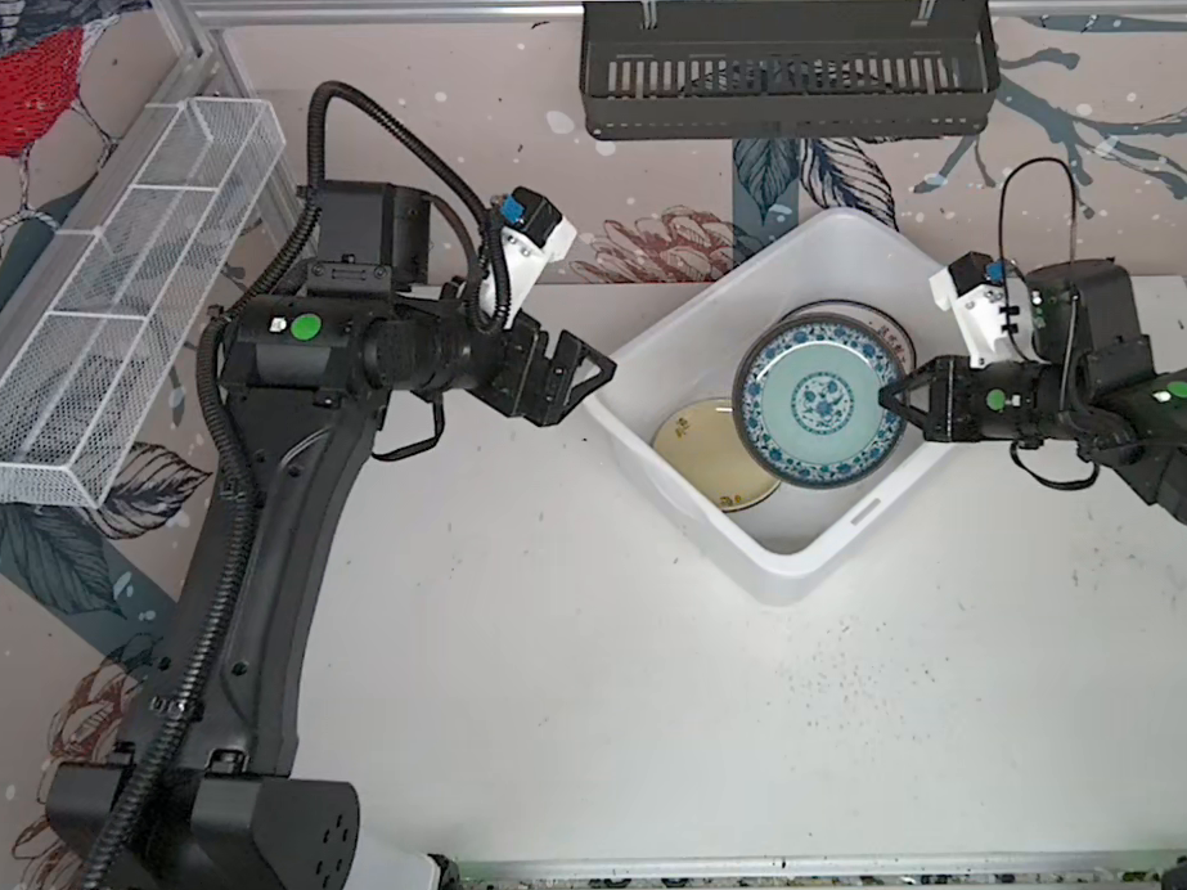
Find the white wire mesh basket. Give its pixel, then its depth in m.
(72, 407), 0.725 m
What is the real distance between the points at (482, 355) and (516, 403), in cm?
3.9
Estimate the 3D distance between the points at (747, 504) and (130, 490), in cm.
59.9
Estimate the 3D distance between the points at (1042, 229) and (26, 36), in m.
1.091
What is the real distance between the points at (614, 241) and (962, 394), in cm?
63.9
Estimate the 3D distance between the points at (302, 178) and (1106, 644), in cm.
105.3
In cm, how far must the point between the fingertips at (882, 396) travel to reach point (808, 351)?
7.5
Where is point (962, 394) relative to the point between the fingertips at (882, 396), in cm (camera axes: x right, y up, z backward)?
4.5, 0.4, 9.4
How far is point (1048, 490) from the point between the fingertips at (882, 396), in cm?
16.4
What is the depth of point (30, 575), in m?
0.763
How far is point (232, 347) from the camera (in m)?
0.489
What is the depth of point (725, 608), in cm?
95.7
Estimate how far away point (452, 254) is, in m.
1.238
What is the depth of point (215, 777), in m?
0.396
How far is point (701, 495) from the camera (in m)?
0.870
